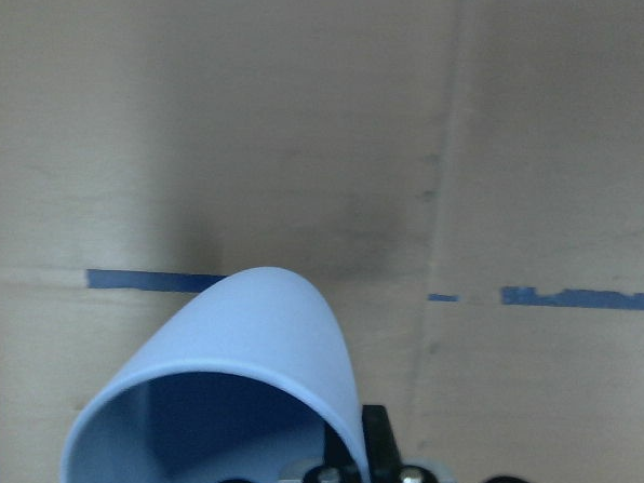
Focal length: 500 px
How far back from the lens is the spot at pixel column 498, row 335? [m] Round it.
0.28 m
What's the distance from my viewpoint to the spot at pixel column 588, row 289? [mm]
276 mm
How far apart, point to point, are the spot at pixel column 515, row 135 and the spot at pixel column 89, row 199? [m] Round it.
0.22 m
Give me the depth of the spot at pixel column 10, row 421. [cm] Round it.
27 cm
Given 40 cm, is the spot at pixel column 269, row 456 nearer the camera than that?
yes
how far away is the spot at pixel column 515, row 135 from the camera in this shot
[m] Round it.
0.26 m
